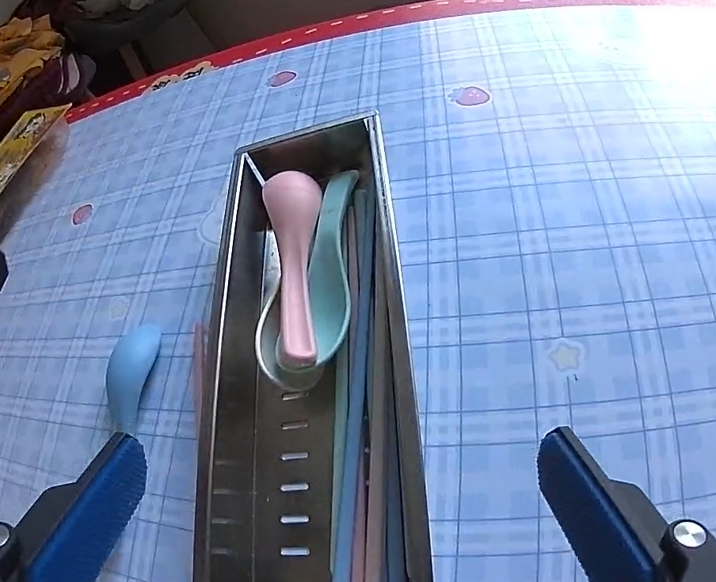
Q: Range to the chopsticks at x=370, y=401?
(A) 8.7in (B) 5.1in (C) 1.8in (D) 3.0in
A: A
Q: What's the camera's distance to the steel tray at x=215, y=401?
(A) 5.4in (B) 8.2in
A: B
Q: In three-dimensional space, how far apart are the chopsticks at x=370, y=401 and pixel x=66, y=171?
(A) 17.6in (B) 8.1in
A: A
Q: Find the depth of the pink spoon at x=296, y=259.
(A) 10.3in (B) 3.4in (C) 5.9in
A: A
Q: how far away is the steel tray at x=215, y=401 from the pink spoon at x=296, y=259
(A) 2.4in (B) 1.7in (C) 3.6in (D) 5.2in
A: C
